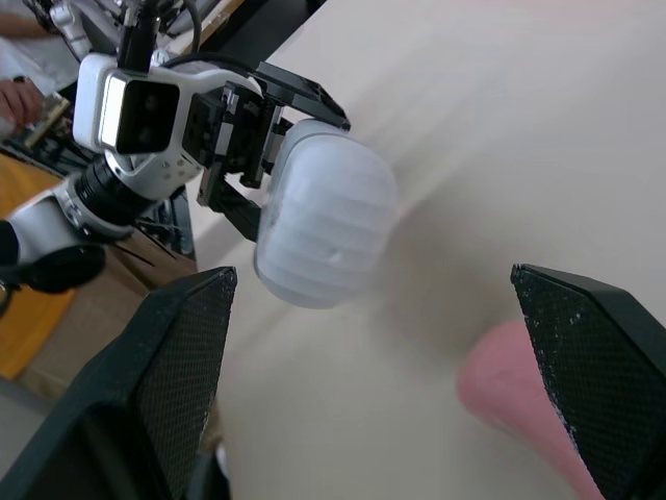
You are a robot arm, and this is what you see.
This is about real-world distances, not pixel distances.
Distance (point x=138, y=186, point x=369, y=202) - 24.0 cm.
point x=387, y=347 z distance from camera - 21.9 cm.
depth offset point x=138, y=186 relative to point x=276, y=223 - 16.2 cm.
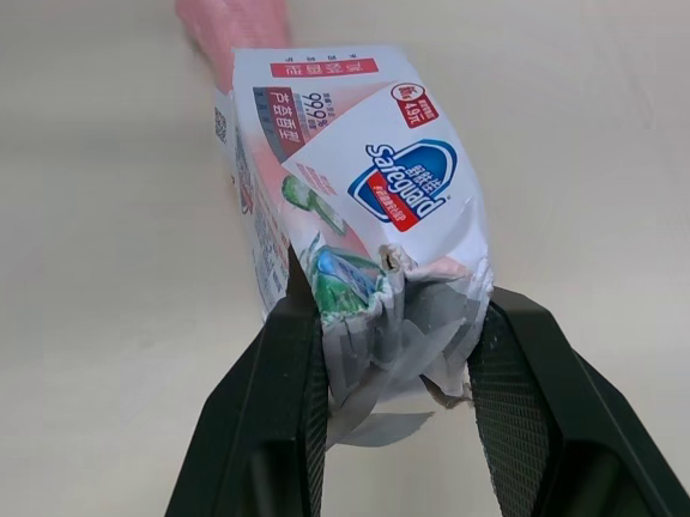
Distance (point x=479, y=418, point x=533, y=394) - 2.2 cm.
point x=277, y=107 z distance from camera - 11.9 cm.
